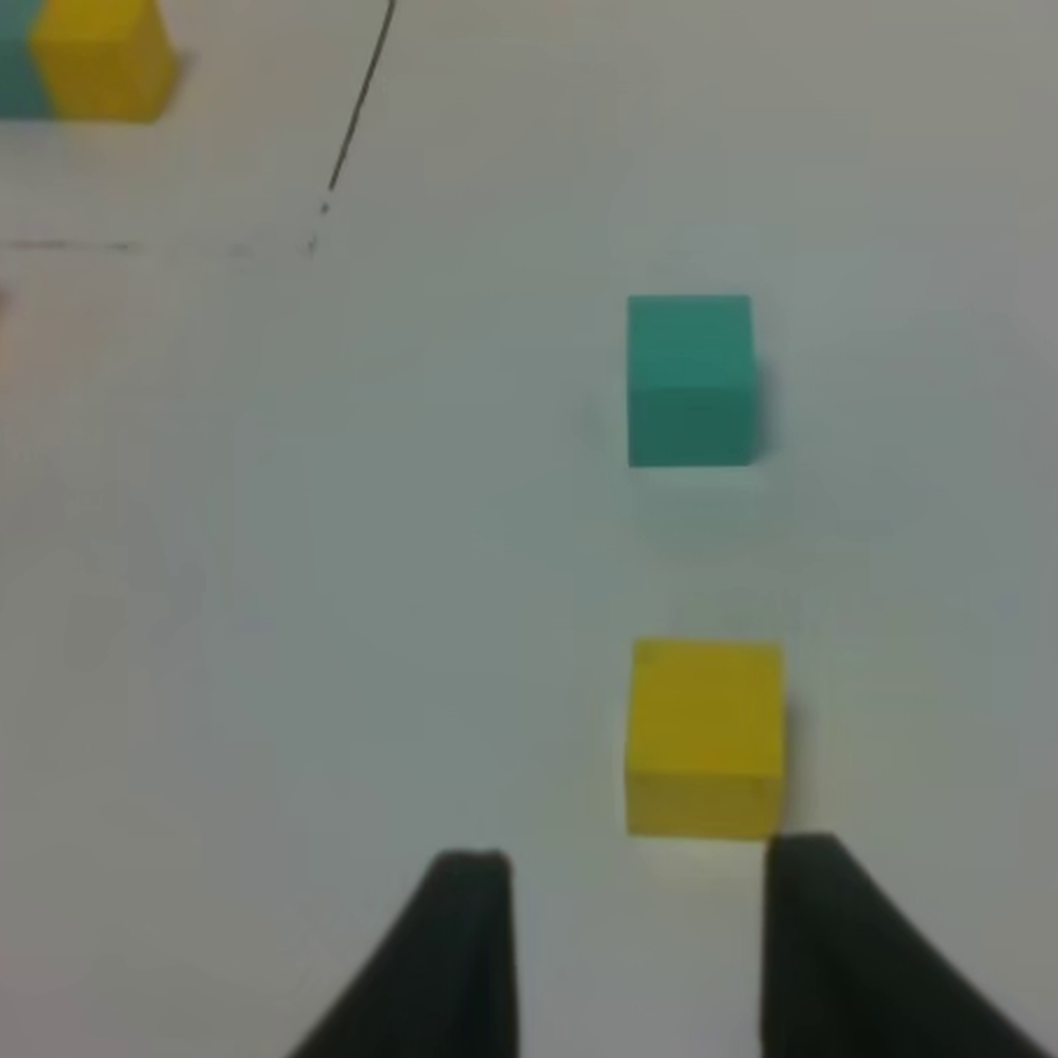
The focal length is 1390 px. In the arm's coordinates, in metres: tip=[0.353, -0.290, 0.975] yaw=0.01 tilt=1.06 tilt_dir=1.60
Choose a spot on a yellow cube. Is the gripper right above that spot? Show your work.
Yellow cube: at (704, 738)
Going straight down, the gripper lands: below the image
Gap right in the image ≈ 0.023 m
Gap up in the image ≈ 0.129 m
Image right, in the arm's axes = (cos(yaw), sin(yaw)) = (cos(0.01), sin(0.01)) = (1.000, 0.010)
Image up, in the arm's axes = (-sin(yaw), cos(yaw)) = (-0.010, 1.000)
Move = gap right × image right + gap up × image up = 0.023 × (1.000, 0.010) + 0.129 × (-0.010, 1.000) = (0.022, 0.129) m
New position = tip + move = (0.353, -0.290) + (0.022, 0.129) = (0.375, -0.161) m
Distance to move = √(0.022² + 0.129²) = 0.131 m
Lined up (within 0.02 m)? 0.131 ≥ 0.02, so no
